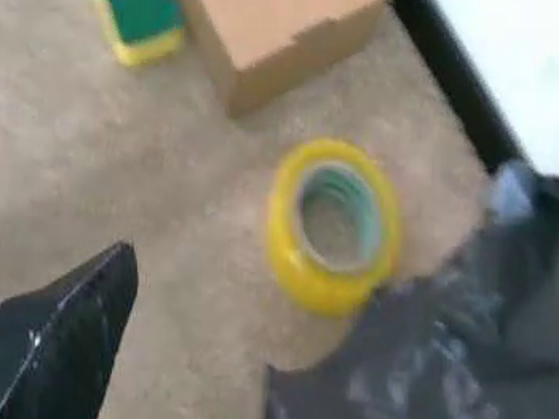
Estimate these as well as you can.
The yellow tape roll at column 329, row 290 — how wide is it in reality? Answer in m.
About 0.13 meters across.
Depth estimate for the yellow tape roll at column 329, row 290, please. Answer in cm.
Approximately 48 centimeters.
